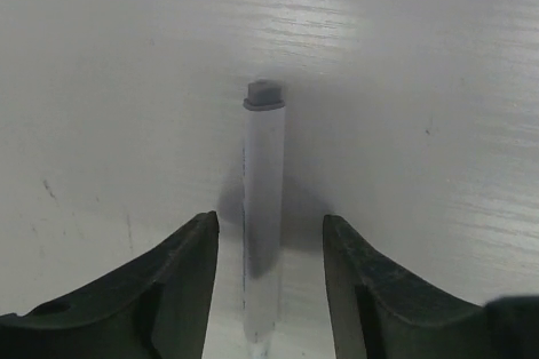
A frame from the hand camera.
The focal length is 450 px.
1. How much approach distance remains between the fingertips and the grey cap seen at (264,92)? Measure in millimeters.
23
2. Does the ray from the fingers go within 20 millimeters of the grey cap seen at (264,92)?
No
